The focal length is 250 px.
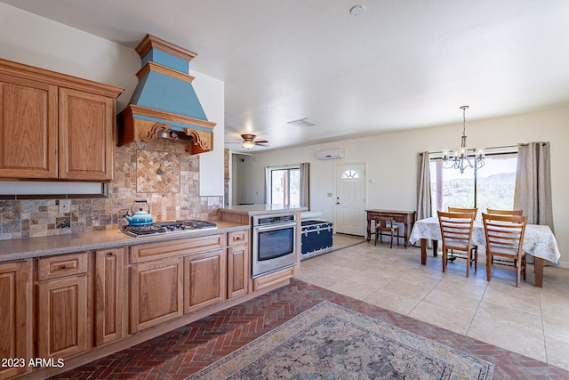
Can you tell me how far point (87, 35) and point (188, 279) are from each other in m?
2.47

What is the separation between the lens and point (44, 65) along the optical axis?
84.0 inches

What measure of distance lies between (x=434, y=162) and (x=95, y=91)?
620 cm

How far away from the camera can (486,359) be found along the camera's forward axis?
6.62ft

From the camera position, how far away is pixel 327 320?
2.60 meters

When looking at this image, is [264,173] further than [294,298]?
Yes

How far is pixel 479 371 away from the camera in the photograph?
188cm

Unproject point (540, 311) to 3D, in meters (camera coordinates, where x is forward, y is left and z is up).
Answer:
(2.81, -2.84, -1.35)

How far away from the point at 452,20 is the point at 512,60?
4.12ft

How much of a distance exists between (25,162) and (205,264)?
1.60 m

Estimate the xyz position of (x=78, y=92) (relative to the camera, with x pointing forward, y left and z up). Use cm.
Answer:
(205, 167, 79)

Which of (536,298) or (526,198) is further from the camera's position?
(526,198)

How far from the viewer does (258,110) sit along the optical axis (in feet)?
15.1

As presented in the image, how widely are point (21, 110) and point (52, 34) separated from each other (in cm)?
86

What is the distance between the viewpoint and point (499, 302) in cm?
305

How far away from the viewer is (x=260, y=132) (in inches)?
247

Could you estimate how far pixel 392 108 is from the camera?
14.4 ft

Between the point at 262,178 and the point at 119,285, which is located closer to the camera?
the point at 119,285

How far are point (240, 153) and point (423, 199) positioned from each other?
21.6 feet

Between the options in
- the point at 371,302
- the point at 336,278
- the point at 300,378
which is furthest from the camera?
the point at 336,278

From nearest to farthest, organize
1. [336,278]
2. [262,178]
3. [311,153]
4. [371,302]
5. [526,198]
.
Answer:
[371,302], [336,278], [526,198], [311,153], [262,178]

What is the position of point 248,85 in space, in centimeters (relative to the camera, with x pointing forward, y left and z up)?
(353, 50, 145)

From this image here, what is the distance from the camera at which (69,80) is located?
6.54ft
